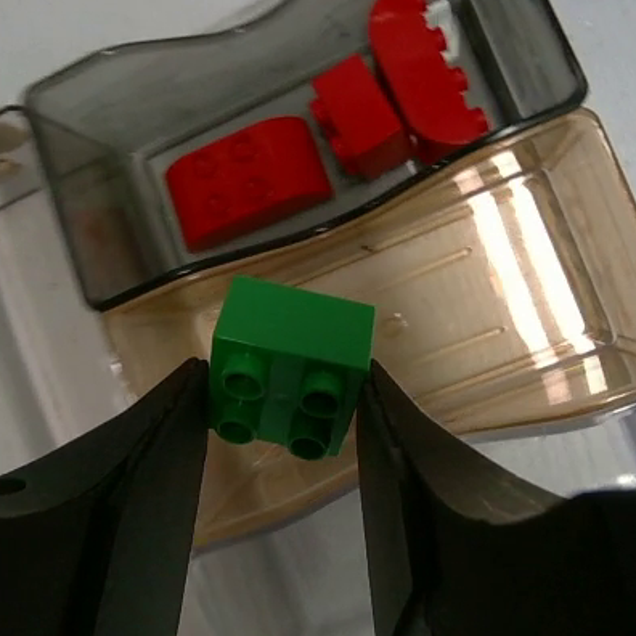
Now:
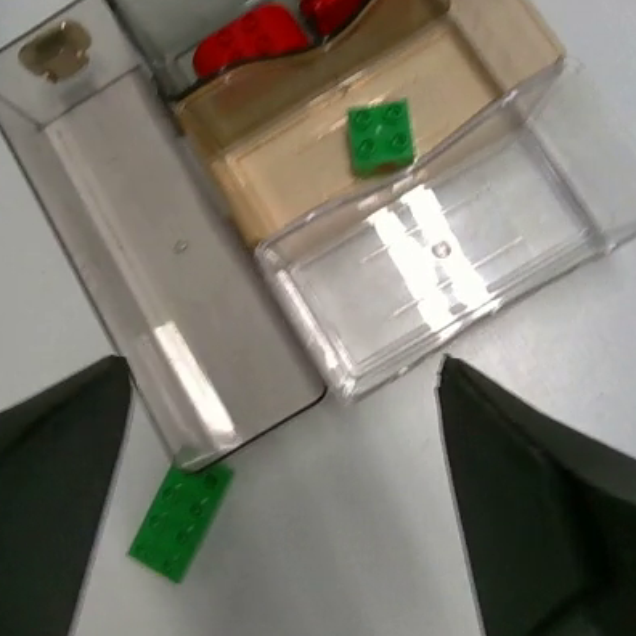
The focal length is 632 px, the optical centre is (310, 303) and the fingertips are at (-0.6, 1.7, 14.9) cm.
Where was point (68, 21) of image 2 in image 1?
out of view
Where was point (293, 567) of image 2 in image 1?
out of view
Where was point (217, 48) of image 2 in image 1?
[193, 180]
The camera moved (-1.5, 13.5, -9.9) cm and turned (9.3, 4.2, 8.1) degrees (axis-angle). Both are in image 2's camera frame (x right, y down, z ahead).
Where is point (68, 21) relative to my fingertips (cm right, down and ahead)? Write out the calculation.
Same point in image 1: out of view, so can't triangulate
Estimated depth: about 31.1 cm
Right of the camera: about -12.1 cm
Down from the camera: about -14.1 cm
From the fingertips = (right, down, depth) - fingertips = (-12.1, -14.1, 31.1) - (-0.6, 1.7, 14.9) = (-11.5, -15.8, 16.2) cm
Is that point where the fingertips would close? no
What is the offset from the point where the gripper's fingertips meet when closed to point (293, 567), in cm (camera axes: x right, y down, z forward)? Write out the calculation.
Same point in image 1: out of view, so can't triangulate
Estimated depth: about 32.1 cm
Right of the camera = (x - centre x) * depth / focal length = (293 - 310) * 32.1 / 632 = -0.9 cm
Down from the camera = (y - centre y) * depth / focal length = (567 - 303) * 32.1 / 632 = 13.4 cm
From the fingertips = (right, down, depth) - fingertips = (-0.9, 13.4, 32.1) - (-0.6, 1.7, 14.9) = (-0.3, 11.7, 17.2) cm
Is that point where the fingertips would close? no
